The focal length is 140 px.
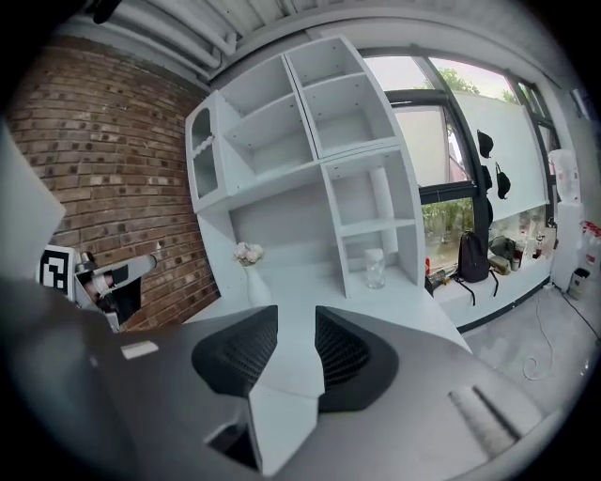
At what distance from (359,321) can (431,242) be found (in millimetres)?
1442

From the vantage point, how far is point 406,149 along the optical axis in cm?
34.5

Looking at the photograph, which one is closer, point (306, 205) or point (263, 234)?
point (306, 205)

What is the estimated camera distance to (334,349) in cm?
7.6

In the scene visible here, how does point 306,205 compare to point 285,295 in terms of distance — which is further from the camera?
point 306,205

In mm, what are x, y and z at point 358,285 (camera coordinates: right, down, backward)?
(250, 202, -563)

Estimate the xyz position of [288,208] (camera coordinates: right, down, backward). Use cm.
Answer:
(-6.5, -17.7, -83.1)

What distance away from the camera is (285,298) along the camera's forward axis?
2.011ft

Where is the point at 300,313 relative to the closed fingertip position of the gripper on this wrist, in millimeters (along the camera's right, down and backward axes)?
(12, 224, -376)

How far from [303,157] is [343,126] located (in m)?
0.259

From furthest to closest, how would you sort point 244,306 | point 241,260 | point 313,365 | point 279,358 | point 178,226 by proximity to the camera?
1. point 178,226
2. point 244,306
3. point 241,260
4. point 279,358
5. point 313,365

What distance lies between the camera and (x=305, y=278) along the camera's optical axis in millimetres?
774

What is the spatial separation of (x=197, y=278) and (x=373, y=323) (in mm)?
963

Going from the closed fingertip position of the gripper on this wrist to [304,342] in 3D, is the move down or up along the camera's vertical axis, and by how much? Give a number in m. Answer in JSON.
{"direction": "down", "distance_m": 0.239}

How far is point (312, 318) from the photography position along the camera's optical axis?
0.439m

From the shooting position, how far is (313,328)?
1.287ft

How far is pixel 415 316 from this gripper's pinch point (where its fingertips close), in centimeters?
42.5

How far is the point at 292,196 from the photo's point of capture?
80.8 centimetres

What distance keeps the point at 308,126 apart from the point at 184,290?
99.3 centimetres

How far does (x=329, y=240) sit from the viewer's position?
806mm

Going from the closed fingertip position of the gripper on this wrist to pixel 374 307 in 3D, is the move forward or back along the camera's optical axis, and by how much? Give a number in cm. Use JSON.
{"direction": "forward", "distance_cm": 29.9}

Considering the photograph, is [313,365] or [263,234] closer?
[313,365]

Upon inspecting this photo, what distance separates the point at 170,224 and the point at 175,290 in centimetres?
36.2

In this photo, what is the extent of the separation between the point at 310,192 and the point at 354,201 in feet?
0.813

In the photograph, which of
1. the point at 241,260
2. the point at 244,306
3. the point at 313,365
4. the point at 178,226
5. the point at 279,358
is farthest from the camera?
the point at 178,226

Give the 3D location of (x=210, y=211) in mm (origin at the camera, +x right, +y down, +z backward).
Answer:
(-527, -154, -755)

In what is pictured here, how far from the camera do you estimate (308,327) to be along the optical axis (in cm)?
40.2
